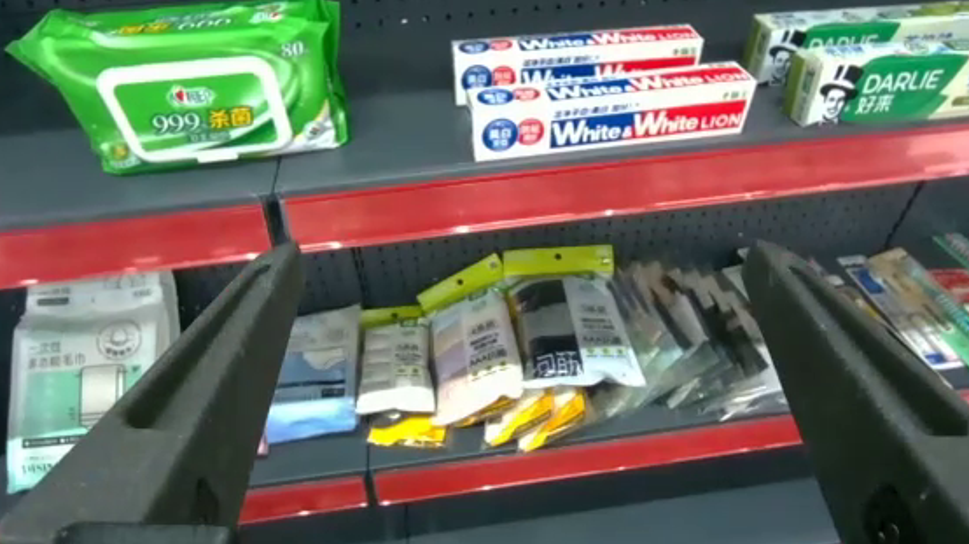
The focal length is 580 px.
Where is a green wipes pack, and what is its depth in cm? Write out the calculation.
Location: (200, 83)
Edge pixels: (64, 94), (336, 72)
Size in the image = sqrt((336 - 64)**2 + (94 - 72)**2) = 273 px
Physical size ~ 18.2 cm
Depth = focal length * physical size / size in the image = 580 * 18.2 / 273 = 38.7 cm
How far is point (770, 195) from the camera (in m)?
0.440
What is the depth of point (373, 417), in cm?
75.0
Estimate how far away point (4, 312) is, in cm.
84.1
